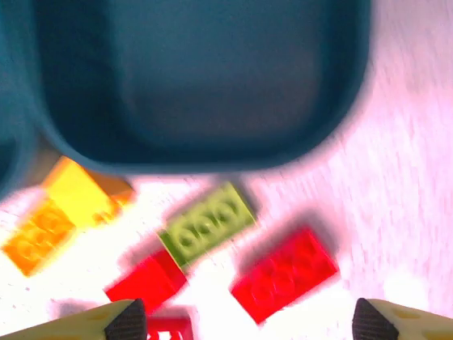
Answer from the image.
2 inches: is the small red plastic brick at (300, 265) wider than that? nope
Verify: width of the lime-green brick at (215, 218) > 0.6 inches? yep
